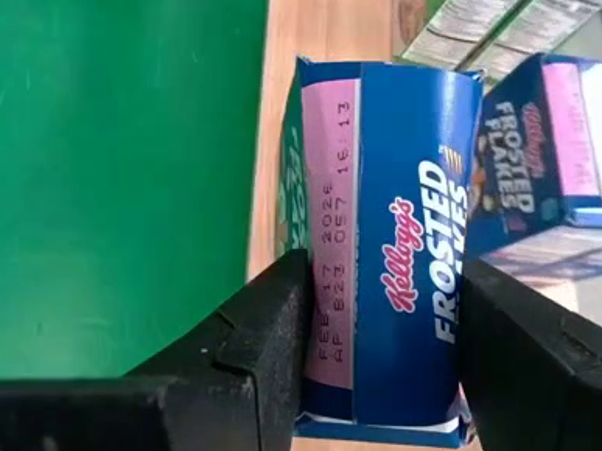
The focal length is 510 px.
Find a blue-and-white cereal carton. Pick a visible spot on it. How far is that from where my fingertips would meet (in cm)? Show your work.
Where the fingertips would meet: pixel (387, 277), depth ~ 10.9 cm
Blue-and-white cereal carton: pixel (381, 226), depth ~ 9.0 cm
Ahead = object depth - fingertip depth = 9.0 - 10.9 = -1.9 cm
Right of the fingertips ~ -0.3 cm
Down from the fingertips ~ -1.2 cm
Straight-line distance = sqrt(ahead**2 + right**2 + down**2) = sqrt((-1.9)**2 + (-0.3)**2 + (-1.2)**2) = 2.3 cm
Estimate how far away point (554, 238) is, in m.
0.193
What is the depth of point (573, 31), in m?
0.284
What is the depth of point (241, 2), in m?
0.361
